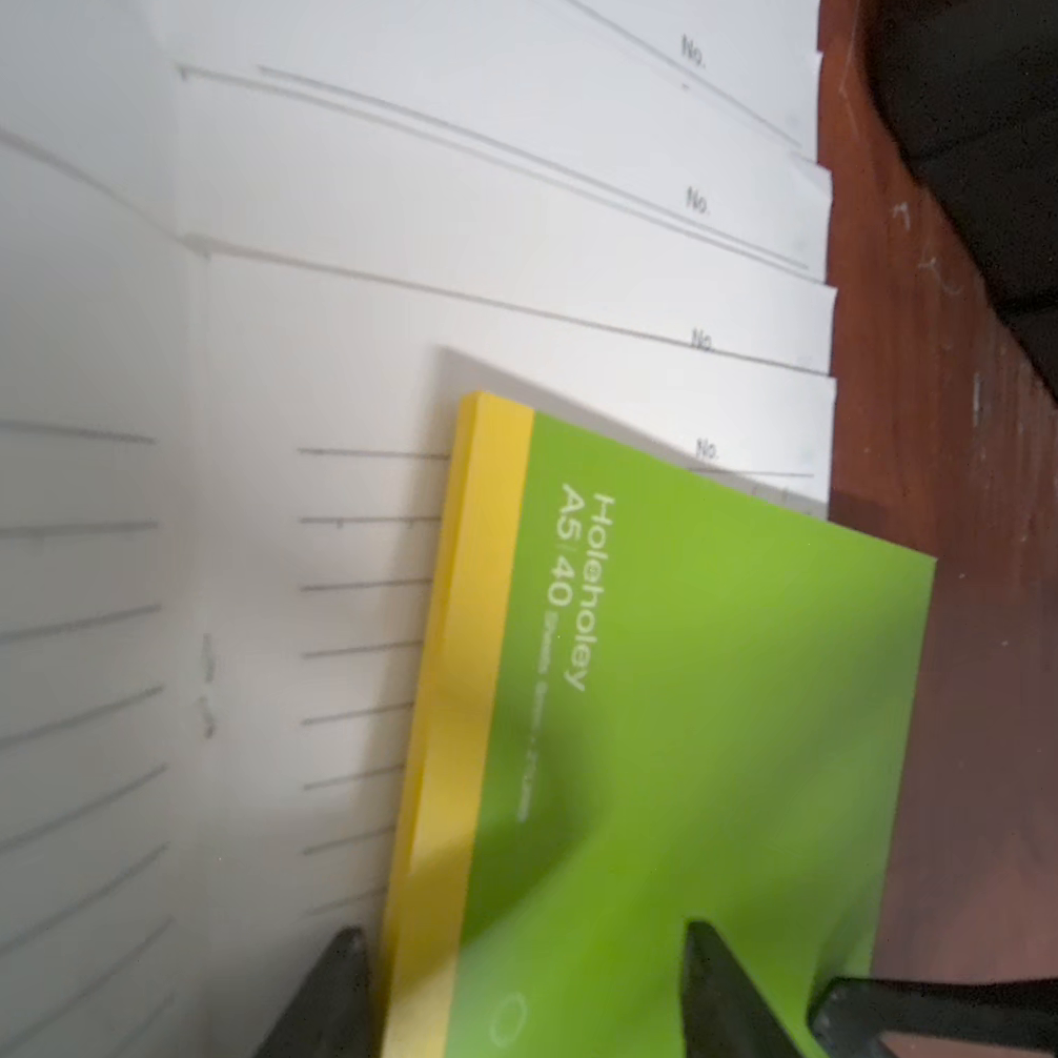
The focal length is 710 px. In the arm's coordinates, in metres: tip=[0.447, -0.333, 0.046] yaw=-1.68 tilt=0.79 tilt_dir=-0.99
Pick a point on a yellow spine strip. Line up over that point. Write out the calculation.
Yellow spine strip: at (447, 718)
Going straight down, the gripper lands at: (495, 920)
Error right in the picture ≈ -0.010 m
Error up in the picture ≈ 0.029 m
Picture right, in the arm's axes = (cos(yaw), sin(yaw)) = (cos(-1.68), sin(-1.68)) = (-0.109, -0.994)
Picture up, in the arm's axes = (-sin(yaw), cos(yaw)) = (0.994, -0.109)
Move = error right * picture right + error up * picture up = -0.010 * (-0.109, -0.994) + 0.029 * (0.994, -0.109) = (0.030, 0.007) m
Target = tip + move = (0.447, -0.333) + (0.030, 0.007) = (0.477, -0.326) m
Length of the move = sqrt(0.030^2 + 0.007^2) = 0.031 m
Lined up already (within 0.02 m)? 0.031 >= 0.02, so no
